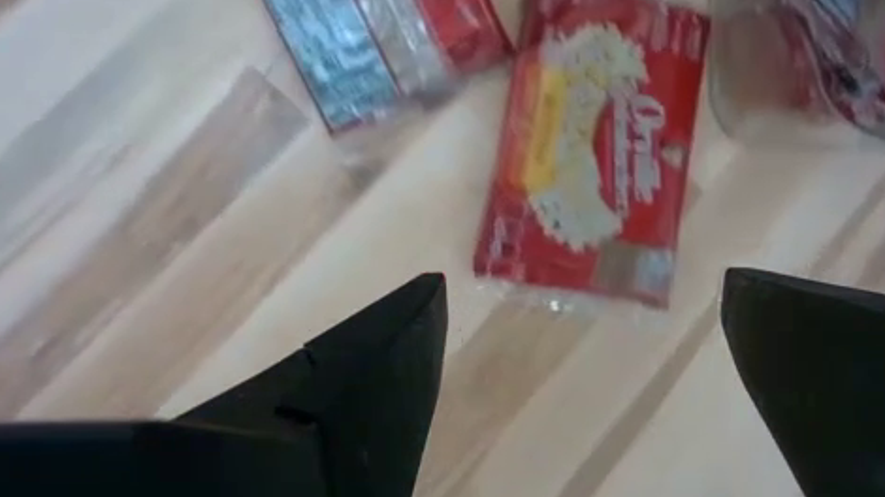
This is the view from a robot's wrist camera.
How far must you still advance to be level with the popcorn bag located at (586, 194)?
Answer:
8.4 inches.
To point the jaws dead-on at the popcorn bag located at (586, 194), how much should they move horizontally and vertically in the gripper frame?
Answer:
Right 0.8 inches / down 2.3 inches.
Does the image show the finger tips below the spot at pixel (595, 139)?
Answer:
Yes.
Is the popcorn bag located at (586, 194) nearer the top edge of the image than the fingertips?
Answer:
Yes.
